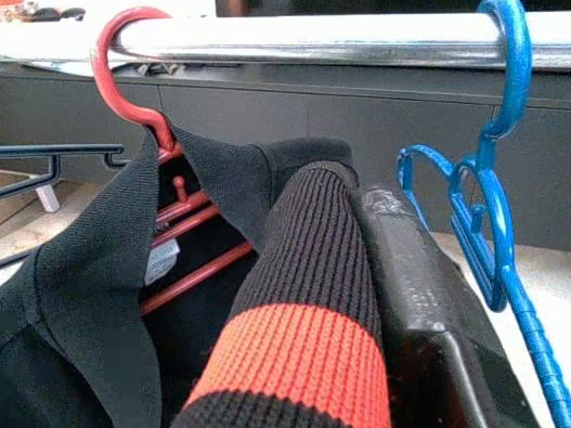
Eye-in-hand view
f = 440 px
Prompt: Can you tell how far the surface at (86, 373) is from the camera, in cm?
Response: About 21.0 cm.

Prompt: Is the surface at (334, 409) at a shallower depth than the surface at (187, 48)? True or false?
Response: True.

Prompt: Give the depth of the surface at (134, 262) relative to the camera. [cm]
Response: About 22.4 cm.

Prompt: Work out how far the surface at (122, 257) is from the camera's viewpoint. [cm]
Response: About 21.9 cm.

Prompt: i need the depth for the surface at (341, 253)
[cm]
Response: About 6.9 cm.

Prompt: Need depth of the surface at (30, 324) from the camera. [cm]
Response: About 20.1 cm.

